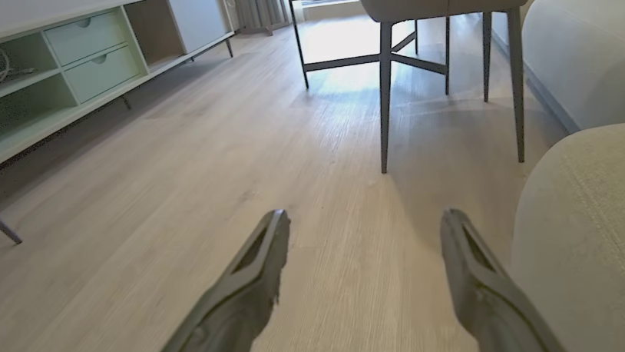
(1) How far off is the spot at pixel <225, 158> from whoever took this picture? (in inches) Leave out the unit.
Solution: 54
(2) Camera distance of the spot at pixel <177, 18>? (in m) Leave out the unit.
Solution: 2.17
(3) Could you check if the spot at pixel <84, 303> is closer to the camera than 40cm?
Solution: No.
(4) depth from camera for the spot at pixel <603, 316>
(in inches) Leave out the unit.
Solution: 11
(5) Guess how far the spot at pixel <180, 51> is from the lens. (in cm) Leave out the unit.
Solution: 224
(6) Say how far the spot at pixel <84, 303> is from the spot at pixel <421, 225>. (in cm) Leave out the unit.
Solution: 76
